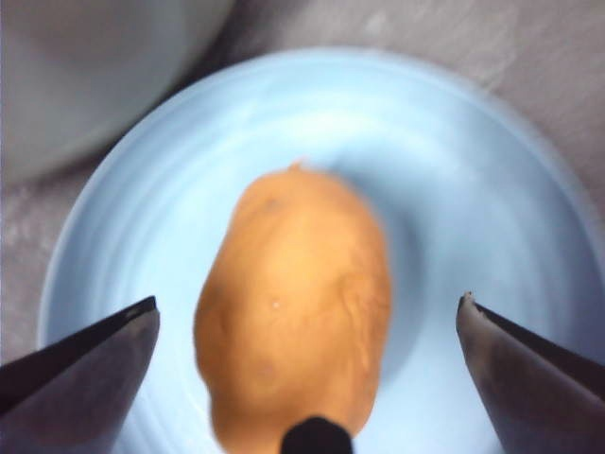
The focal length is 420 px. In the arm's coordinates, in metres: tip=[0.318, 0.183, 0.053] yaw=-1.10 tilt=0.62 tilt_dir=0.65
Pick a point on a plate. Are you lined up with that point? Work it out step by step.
Plate: pixel (454, 169)
Going straight down, the gripper lands at: (309, 307)
Error right in the image ~ 0.053 m
Error up in the image ~ 0.056 m
Image right, in the arm's axes = (cos(yaw), sin(yaw)) = (cos(-1.10), sin(-1.10)) = (0.454, -0.891)
Image up, in the arm's axes = (-sin(yaw), cos(yaw)) = (0.891, 0.454)
Move = error right * image right + error up * image up = 0.053 * (0.454, -0.891) + 0.056 * (0.891, 0.454) = (0.074, -0.022) m
New position = tip + move = (0.318, 0.183) + (0.074, -0.022) = (0.392, 0.161) m
Distance to move = sqrt(0.074**2 + (-0.022)**2) = 0.077 m
Lined up (within 0.02 m)? 0.077 >= 0.02, so no
